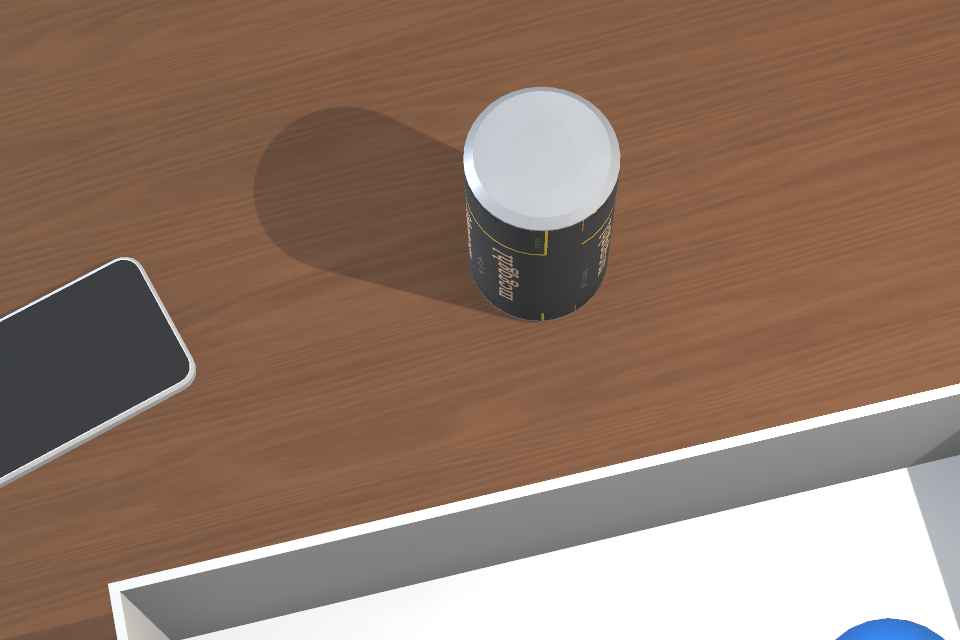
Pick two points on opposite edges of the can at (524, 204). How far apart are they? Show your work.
Physical size ≈ 6.3 cm
Edge pixels: (466, 204), (614, 204)
Size in pixels = 614 − 466 = 148 px
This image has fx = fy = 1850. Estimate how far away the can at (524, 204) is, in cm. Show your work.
Distance = focal length × physical size ÷ size in pixels = 1850 × 6.3 ÷ 148 = 78.8 cm
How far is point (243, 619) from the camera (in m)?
0.818
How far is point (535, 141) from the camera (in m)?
0.774
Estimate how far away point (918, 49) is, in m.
0.921
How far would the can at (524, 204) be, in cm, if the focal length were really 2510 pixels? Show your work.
Distance = focal length × physical size ÷ size in pixels = 2510 × 6.3 ÷ 148 = 106.8 cm
